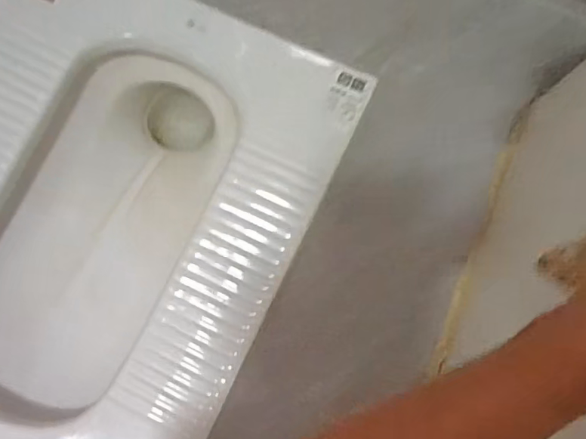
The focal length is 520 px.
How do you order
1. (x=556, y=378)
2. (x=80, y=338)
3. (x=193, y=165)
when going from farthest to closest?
1. (x=193, y=165)
2. (x=80, y=338)
3. (x=556, y=378)

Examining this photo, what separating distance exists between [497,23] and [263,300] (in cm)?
41.7

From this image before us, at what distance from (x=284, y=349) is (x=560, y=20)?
18.99 inches

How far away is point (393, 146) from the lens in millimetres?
646

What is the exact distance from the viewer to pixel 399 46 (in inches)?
26.43

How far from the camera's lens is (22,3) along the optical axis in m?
0.611

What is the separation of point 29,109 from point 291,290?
1.191 ft

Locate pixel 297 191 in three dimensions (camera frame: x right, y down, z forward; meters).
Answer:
(0.003, -0.029, 0.604)

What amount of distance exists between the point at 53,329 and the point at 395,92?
1.650 ft

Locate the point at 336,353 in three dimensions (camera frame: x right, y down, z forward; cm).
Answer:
(4.8, 15.2, 58.9)

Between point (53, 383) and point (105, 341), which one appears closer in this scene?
point (53, 383)

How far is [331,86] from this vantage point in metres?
0.638

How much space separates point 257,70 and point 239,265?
232 mm

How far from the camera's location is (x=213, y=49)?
2.063 ft

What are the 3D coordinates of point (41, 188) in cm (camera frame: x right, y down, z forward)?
(-31.7, -4.1, 62.6)

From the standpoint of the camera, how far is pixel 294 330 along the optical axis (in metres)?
0.567

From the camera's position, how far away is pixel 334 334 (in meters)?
0.591

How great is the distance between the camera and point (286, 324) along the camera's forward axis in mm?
563

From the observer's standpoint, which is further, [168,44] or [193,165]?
[193,165]

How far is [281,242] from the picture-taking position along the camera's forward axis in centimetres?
57.6

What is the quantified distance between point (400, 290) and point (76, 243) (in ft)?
1.346

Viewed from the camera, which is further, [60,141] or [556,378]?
[60,141]

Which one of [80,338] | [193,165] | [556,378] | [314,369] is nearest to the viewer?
[556,378]
